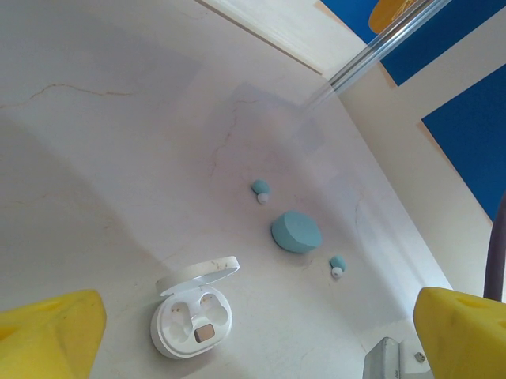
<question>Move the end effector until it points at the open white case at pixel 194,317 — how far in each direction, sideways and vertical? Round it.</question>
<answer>The move is 4 cm left and 9 cm down.</answer>
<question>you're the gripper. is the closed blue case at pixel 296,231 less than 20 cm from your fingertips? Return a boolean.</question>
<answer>false</answer>
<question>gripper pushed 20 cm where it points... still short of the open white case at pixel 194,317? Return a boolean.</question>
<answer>false</answer>
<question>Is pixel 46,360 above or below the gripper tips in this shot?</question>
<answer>In the shot, pixel 46,360 is below the gripper tips.</answer>
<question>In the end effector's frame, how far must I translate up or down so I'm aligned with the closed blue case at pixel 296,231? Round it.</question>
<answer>The TCP, moving up or down in gripper coordinates to center on the closed blue case at pixel 296,231, needs to go 11 cm down.</answer>
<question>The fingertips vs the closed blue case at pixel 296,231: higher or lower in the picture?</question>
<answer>In the picture, the fingertips appear lower than the closed blue case at pixel 296,231.</answer>
